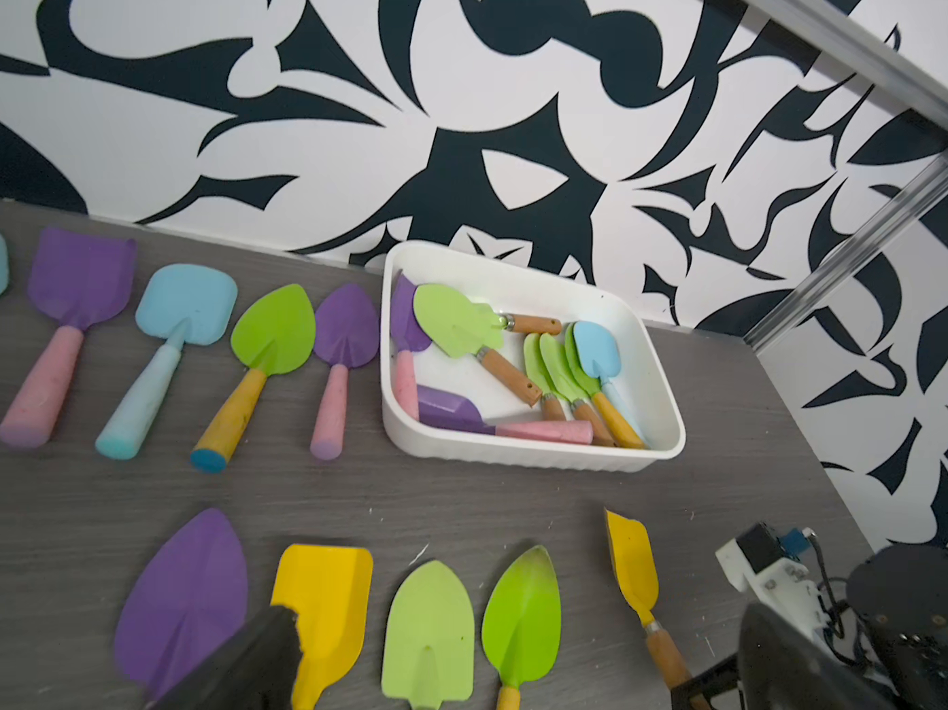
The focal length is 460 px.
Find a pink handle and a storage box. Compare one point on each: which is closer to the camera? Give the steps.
Pink handle: pixel (25, 429), depth ≈ 31.0 cm
Storage box: pixel (523, 291), depth ≈ 60.6 cm
Depths: 31.0 < 60.6
Closer to the camera: pink handle
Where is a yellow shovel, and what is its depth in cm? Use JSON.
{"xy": [324, 576], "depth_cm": 34.1}
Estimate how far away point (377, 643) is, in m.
0.348
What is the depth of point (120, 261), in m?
0.416
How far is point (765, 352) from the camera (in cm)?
93.1
